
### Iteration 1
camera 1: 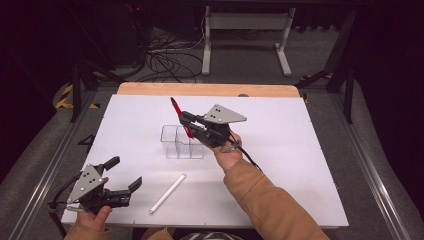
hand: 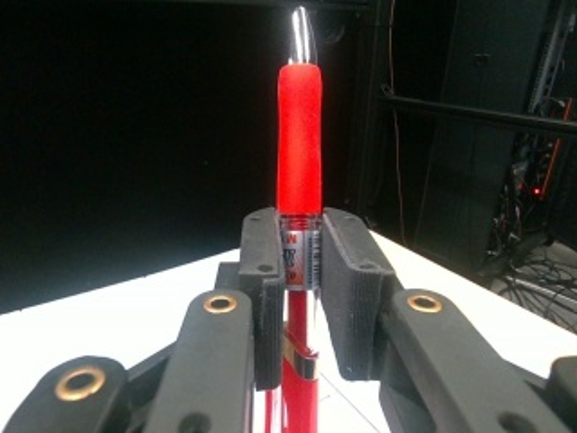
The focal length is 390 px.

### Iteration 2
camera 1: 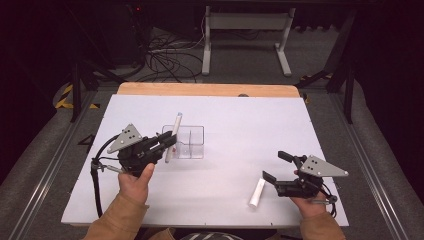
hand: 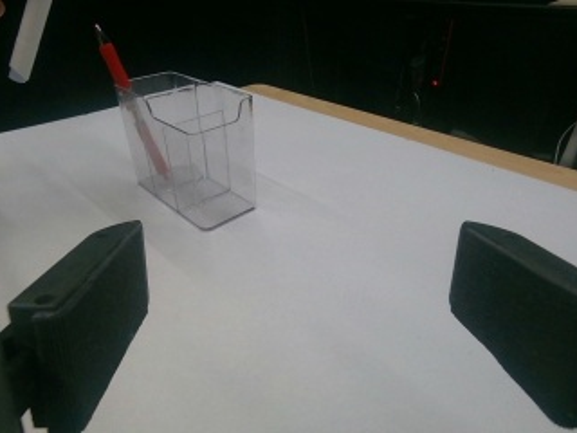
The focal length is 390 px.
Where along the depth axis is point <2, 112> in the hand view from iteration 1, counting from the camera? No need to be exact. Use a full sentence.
Along the camera's viewing axis, point <2, 112> in the hand view from iteration 1 is 0.8 m out.


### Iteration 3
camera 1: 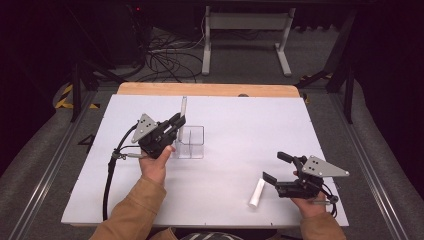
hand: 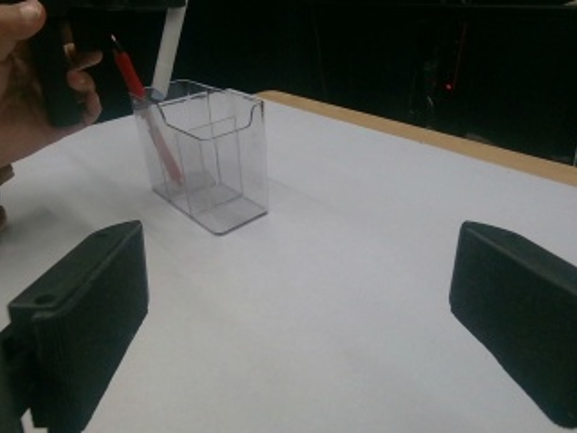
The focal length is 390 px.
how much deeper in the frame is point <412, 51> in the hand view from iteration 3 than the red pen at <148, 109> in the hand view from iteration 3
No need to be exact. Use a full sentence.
The camera's distance to point <412, 51> in the hand view from iteration 3 is greater than its distance to the red pen at <148, 109> in the hand view from iteration 3 by 1.3 m.

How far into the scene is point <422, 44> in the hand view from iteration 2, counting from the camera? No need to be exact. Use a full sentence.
The range from the camera to point <422, 44> in the hand view from iteration 2 is 2.0 m.

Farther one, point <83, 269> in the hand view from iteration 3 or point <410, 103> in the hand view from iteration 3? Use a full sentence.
Between point <83, 269> in the hand view from iteration 3 and point <410, 103> in the hand view from iteration 3, the more distant from the lens is point <410, 103> in the hand view from iteration 3.

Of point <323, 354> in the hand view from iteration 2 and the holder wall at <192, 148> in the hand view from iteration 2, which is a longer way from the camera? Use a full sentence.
For point <323, 354> in the hand view from iteration 2 versus the holder wall at <192, 148> in the hand view from iteration 2, the deeper object is the holder wall at <192, 148> in the hand view from iteration 2.

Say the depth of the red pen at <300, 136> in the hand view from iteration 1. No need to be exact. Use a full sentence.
The distance between the camera and the red pen at <300, 136> in the hand view from iteration 1 comes out to 0.1 m.

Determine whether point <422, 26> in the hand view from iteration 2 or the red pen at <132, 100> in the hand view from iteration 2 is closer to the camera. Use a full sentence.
Measured from the camera, the closer of point <422, 26> in the hand view from iteration 2 and the red pen at <132, 100> in the hand view from iteration 2 is the red pen at <132, 100> in the hand view from iteration 2.

